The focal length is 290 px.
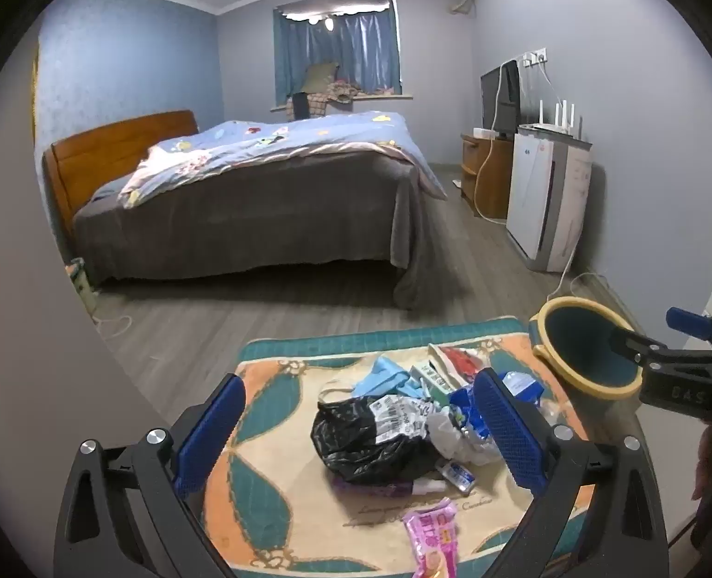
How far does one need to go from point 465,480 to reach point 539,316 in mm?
327

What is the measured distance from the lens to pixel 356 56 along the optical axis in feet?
8.740

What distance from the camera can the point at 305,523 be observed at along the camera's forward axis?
234 mm

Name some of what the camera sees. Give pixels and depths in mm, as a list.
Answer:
- wooden-framed bed [249, 207]: 892 mm

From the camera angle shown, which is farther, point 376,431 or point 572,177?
point 572,177

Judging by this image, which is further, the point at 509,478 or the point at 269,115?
the point at 269,115

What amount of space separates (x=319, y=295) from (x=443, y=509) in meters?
0.851

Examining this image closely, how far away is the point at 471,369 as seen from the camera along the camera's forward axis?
0.373m

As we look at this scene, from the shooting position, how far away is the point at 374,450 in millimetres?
251

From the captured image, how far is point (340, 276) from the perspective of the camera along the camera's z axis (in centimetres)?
111.4

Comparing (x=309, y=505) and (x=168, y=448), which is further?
(x=309, y=505)

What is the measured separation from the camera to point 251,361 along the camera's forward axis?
44.8 centimetres

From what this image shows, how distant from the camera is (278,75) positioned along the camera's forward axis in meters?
2.596

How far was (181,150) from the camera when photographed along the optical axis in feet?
5.501

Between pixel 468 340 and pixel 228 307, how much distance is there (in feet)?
2.806

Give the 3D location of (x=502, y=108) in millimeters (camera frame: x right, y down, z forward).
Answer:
(811, -1018, 1200)

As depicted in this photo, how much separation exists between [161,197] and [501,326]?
4.014 feet

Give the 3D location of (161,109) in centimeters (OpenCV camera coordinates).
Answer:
(-182.2, -168.2, 179.3)
